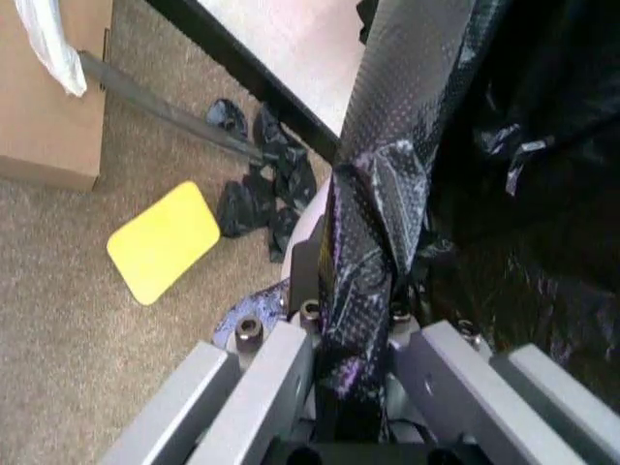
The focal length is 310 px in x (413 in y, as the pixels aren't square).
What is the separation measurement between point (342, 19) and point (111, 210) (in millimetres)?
303

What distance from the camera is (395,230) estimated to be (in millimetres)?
84

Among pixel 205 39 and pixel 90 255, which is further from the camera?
pixel 205 39

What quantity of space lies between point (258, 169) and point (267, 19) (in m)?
0.154

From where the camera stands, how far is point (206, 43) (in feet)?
1.365

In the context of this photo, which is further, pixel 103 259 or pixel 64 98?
pixel 103 259

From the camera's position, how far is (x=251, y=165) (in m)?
0.462

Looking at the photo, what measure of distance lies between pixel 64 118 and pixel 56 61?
0.122 ft

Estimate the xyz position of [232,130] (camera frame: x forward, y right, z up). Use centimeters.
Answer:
(44.2, -10.8, 11.1)

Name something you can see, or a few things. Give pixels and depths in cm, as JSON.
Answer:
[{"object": "garbage bag", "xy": [367, 291], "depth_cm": 8.5}, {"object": "cardboard box", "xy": [48, 97], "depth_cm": 26.5}]

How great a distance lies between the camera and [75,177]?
288mm

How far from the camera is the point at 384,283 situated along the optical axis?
86mm

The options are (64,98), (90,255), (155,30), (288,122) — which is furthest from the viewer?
(288,122)

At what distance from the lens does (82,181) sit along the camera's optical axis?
0.979 ft

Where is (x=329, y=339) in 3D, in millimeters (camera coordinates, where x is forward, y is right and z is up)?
(87, 6, -22)

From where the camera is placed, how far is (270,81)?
1.462 ft

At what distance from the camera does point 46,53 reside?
246 millimetres

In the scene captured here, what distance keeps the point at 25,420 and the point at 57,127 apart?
0.201 meters
